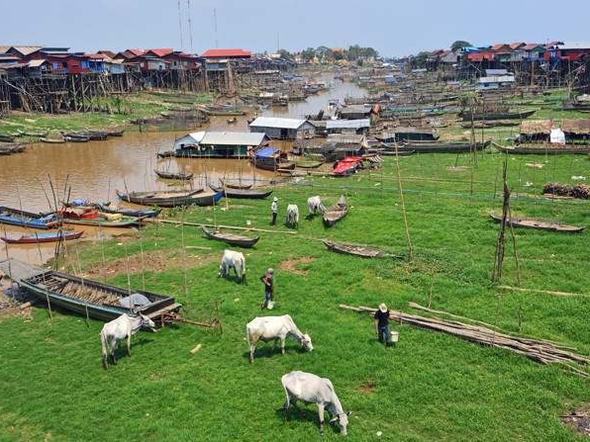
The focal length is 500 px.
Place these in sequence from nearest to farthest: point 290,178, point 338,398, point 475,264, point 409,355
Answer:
1. point 338,398
2. point 409,355
3. point 475,264
4. point 290,178

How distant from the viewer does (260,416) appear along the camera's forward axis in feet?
34.4

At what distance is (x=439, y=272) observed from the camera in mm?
16987

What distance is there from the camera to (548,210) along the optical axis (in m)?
22.7

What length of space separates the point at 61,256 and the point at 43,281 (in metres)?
5.74

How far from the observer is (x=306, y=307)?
15221 millimetres

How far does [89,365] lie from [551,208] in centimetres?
2005

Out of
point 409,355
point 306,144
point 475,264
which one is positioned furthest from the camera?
point 306,144

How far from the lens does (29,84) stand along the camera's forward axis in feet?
191

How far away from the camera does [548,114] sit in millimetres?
52497

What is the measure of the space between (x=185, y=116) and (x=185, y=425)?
57.9m

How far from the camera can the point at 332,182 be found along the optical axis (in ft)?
108

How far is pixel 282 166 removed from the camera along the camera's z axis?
126 ft

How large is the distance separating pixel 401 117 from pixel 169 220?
40166mm

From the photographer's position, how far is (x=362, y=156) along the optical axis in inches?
1542

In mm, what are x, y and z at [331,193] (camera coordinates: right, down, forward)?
(2134, -1638, 29750)

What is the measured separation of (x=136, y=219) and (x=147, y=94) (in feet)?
191

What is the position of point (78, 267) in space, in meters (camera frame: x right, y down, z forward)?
(-9.09, 1.96, 21.08)

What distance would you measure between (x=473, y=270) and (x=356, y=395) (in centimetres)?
760

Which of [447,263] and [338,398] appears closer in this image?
[338,398]

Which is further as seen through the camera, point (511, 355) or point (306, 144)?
point (306, 144)

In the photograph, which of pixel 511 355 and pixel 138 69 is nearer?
pixel 511 355

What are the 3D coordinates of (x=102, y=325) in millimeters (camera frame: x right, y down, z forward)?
(-5778, 3149, 15054)
